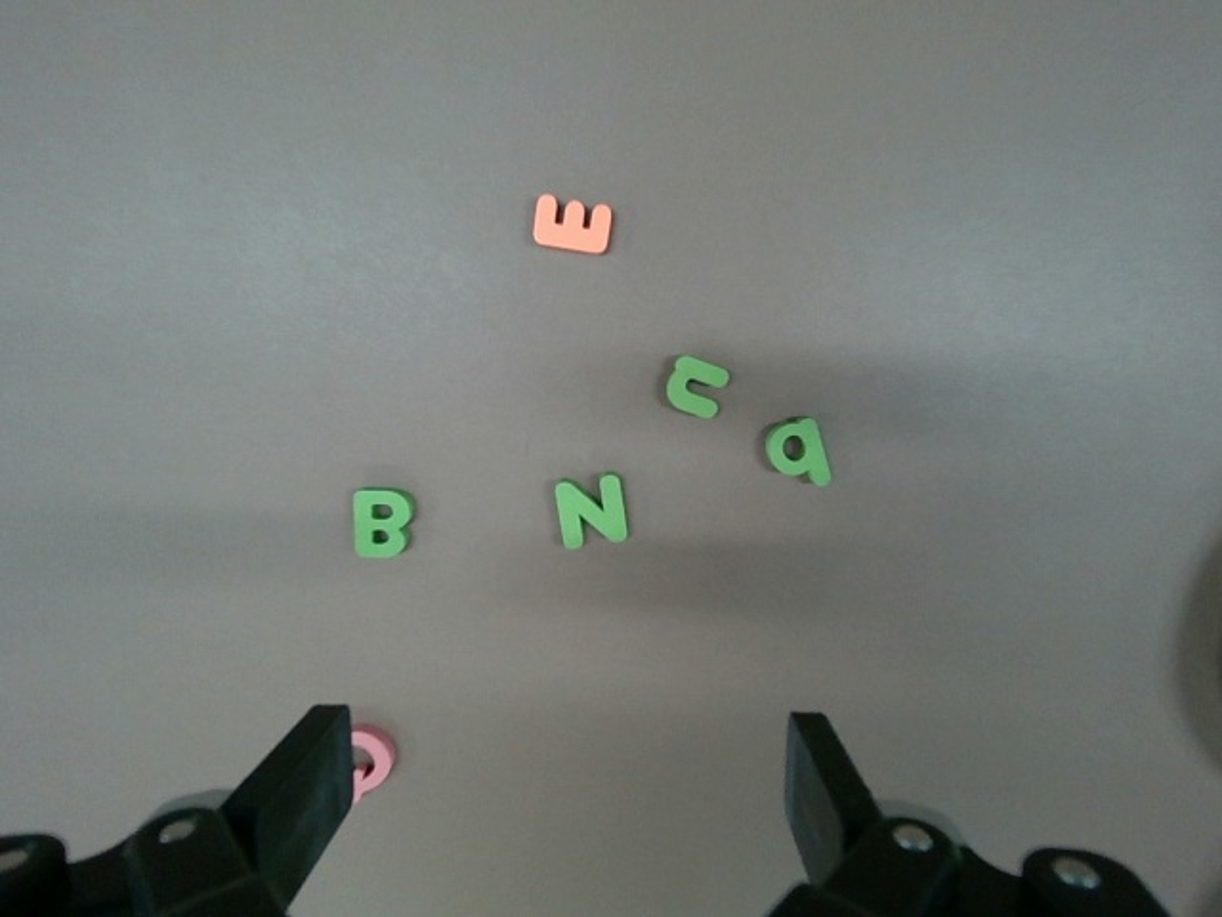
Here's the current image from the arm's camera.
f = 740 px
The small green letter at 384,514 is at a depth of 340 mm.
For the small green letter at 384,514, the width is 24 mm.
